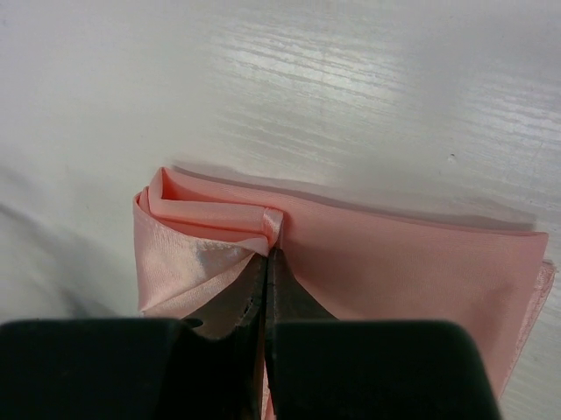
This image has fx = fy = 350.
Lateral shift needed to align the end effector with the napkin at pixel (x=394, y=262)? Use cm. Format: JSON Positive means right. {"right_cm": 4.7}
